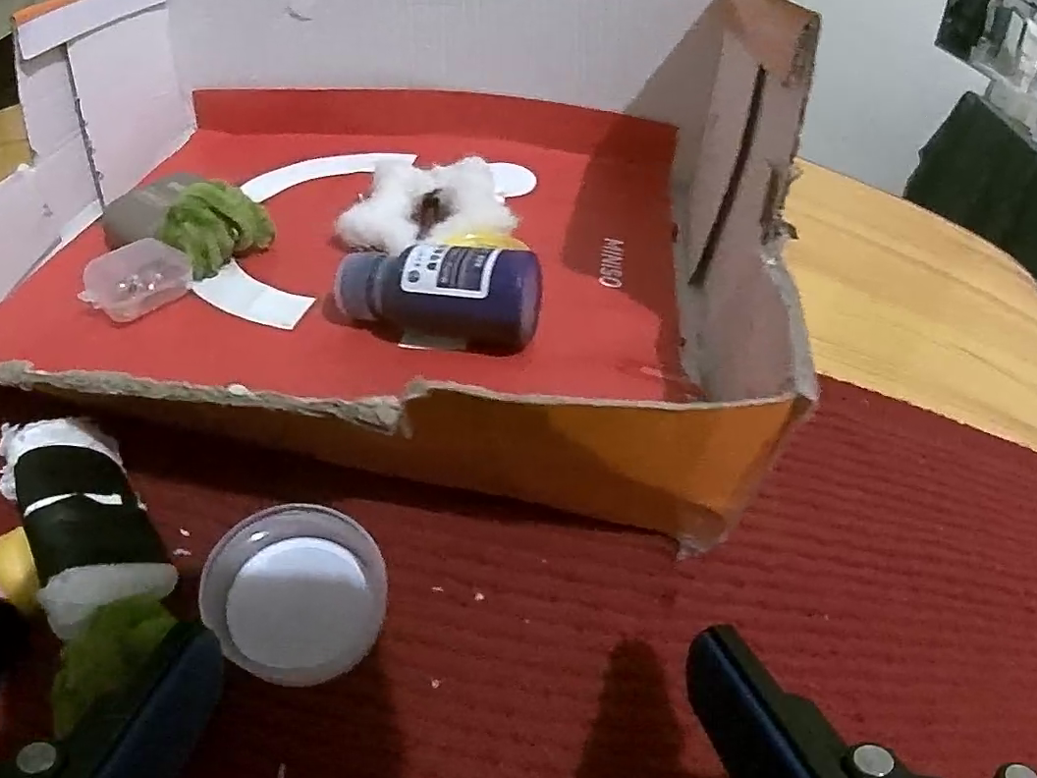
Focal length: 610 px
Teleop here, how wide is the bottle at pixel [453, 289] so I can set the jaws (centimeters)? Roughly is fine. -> Close to 3 centimeters.
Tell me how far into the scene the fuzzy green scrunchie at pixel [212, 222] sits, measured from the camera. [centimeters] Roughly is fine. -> Estimated at 19 centimeters.
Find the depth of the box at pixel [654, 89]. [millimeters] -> Its depth is about 227 millimeters.
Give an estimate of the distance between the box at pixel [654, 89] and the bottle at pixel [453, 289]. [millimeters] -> Around 167 millimeters, point to point.
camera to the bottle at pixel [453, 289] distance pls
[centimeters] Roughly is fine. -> Estimated at 16 centimeters.
